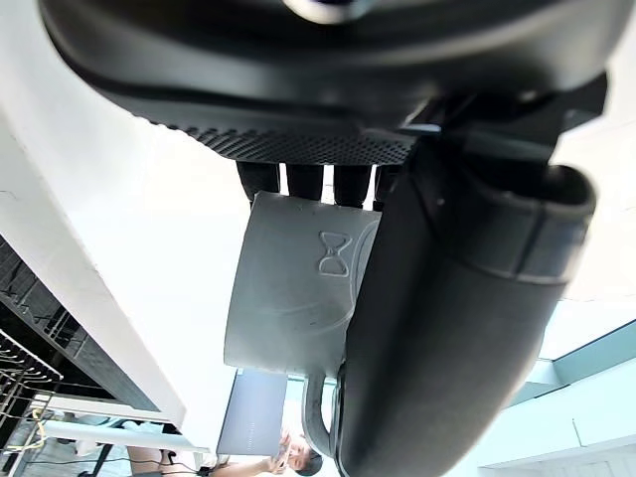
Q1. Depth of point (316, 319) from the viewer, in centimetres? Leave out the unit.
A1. 9.4

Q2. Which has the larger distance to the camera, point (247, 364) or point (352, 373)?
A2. point (247, 364)

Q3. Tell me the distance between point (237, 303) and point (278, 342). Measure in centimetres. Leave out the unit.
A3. 1.8

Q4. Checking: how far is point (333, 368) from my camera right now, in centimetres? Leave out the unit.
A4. 9.0

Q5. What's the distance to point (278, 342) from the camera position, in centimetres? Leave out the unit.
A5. 9.2

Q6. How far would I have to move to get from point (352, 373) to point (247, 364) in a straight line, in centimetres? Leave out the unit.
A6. 4.4

